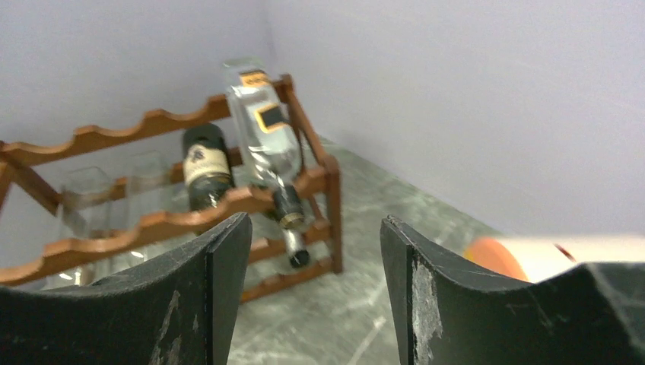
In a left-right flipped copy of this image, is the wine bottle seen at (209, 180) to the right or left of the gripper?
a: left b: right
b
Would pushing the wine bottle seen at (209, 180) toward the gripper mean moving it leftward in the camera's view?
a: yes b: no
b
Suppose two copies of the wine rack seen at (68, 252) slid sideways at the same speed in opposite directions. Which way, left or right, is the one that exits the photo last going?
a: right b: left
a
